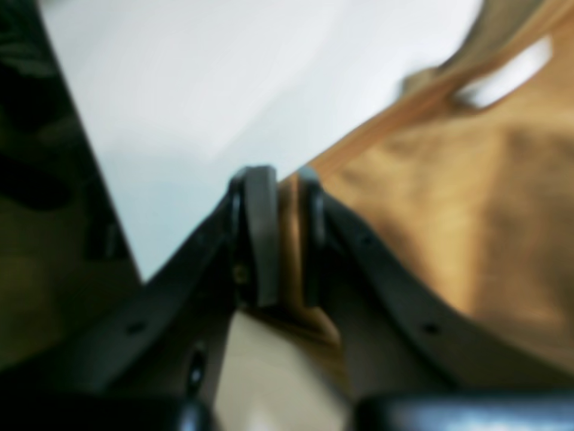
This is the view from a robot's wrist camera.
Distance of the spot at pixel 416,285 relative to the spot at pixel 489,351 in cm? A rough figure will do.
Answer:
2 cm
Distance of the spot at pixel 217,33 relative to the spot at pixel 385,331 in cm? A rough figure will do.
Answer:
19 cm
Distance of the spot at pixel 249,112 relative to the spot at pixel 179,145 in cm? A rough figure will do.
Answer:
4 cm
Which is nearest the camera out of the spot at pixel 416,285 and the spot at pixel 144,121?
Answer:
The spot at pixel 416,285
